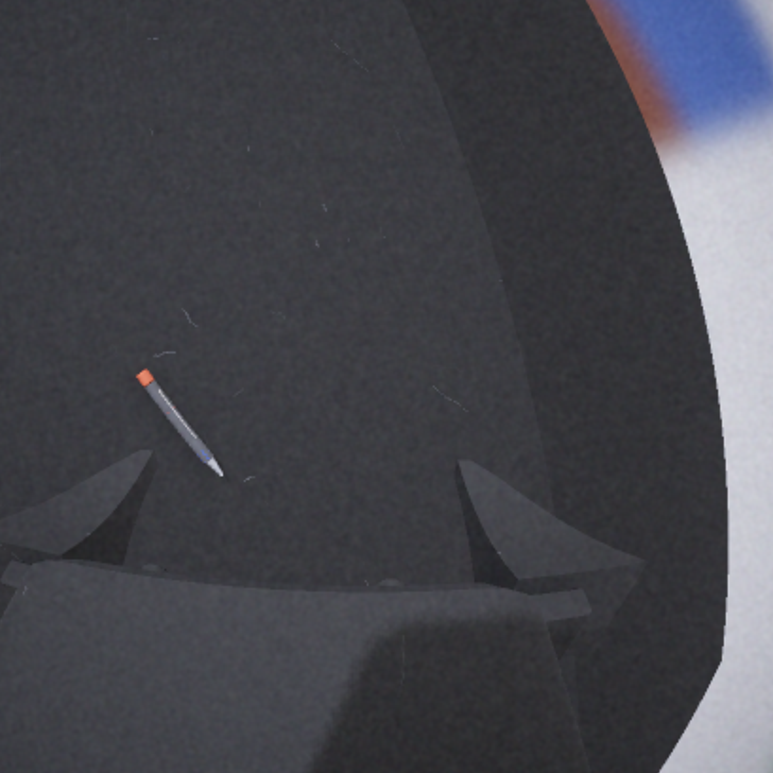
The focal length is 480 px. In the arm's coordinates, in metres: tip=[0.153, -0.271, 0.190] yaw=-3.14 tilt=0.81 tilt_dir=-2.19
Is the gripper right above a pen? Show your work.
Pen: pixel (178, 422)
Going straight down, the gripper lands at: (161, 442)
Offset right in the image ≈ 0.008 m
Offset up in the image ≈ 0.014 m
Image right, in the arm's axes = (cos(yaw), sin(yaw)) = (cos(-3.14), sin(-3.14)) = (-1.000, -0.002)
Image up, in the arm's axes = (-sin(yaw), cos(yaw)) = (0.002, -1.000)
Move = offset right × image right + offset up × image up = 0.008 × (-1.000, -0.002) + 0.014 × (0.002, -1.000) = (-0.008, -0.014) m
Goal = tip + move = (0.153, -0.271) + (-0.008, -0.014) = (0.145, -0.285) m
Distance to move = √((-0.008)² + (-0.014)²) = 0.016 m
Lined up (within 0.02 m)? 0.016 < 0.02, so yes
